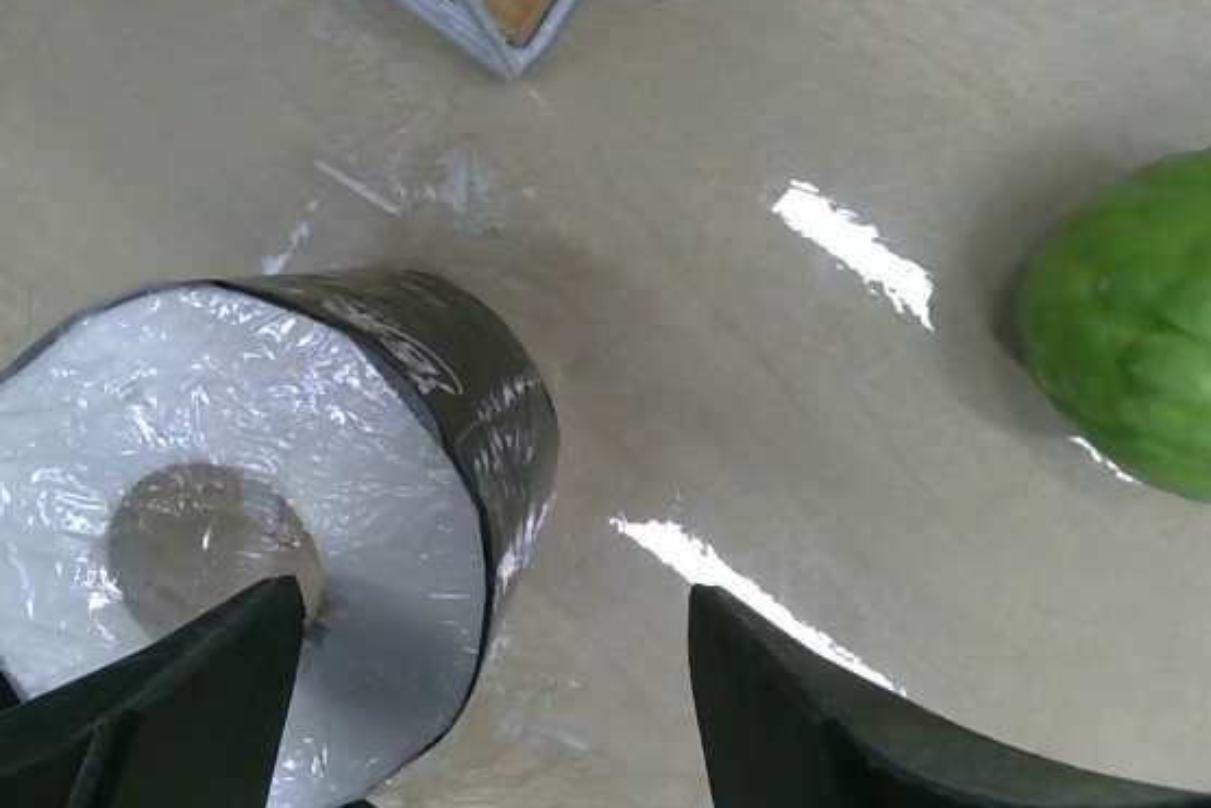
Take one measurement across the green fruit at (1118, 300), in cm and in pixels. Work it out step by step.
True span ~ 5.8 cm
Edge pixels: (1118, 186), (1118, 464)
Span in the image = 464 - 186 = 278 px
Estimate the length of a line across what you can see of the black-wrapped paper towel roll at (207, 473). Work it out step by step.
True span ~ 9.5 cm
Edge pixels: (2, 372), (496, 617)
Span in the image = sqrt((496 - 2)**2 + (617 - 372)**2) = 551 px
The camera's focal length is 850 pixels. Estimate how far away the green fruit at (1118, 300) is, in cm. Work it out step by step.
Distance = focal length * true span / span in the image = 850 * 5.8 / 278 = 17.7 cm
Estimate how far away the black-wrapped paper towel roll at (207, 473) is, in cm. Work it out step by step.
Distance = focal length * true span / span in the image = 850 * 9.5 / 551 = 14.7 cm
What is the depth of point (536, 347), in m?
0.23
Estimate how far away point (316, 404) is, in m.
0.14
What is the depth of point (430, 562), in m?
0.14
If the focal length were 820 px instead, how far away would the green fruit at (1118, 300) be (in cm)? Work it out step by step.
Distance = focal length * true span / span in the image = 820 * 5.8 / 278 = 17.1 cm
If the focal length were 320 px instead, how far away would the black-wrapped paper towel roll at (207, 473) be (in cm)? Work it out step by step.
Distance = focal length * true span / span in the image = 320 * 9.5 / 551 = 5.5 cm
